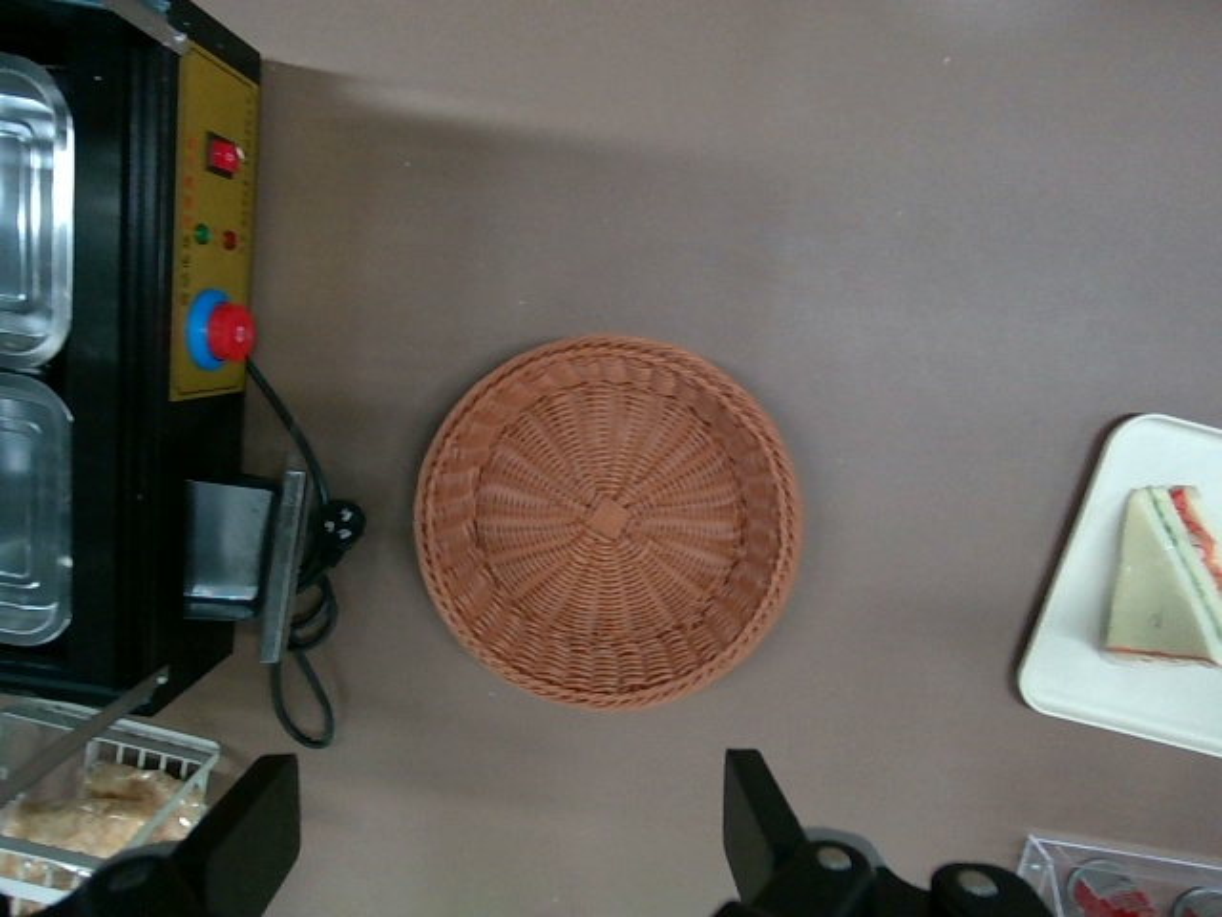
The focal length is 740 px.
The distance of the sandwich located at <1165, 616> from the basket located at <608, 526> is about 44 cm.
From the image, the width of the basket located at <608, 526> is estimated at 29 cm.
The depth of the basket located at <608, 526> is 59 cm.
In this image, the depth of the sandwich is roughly 58 cm.
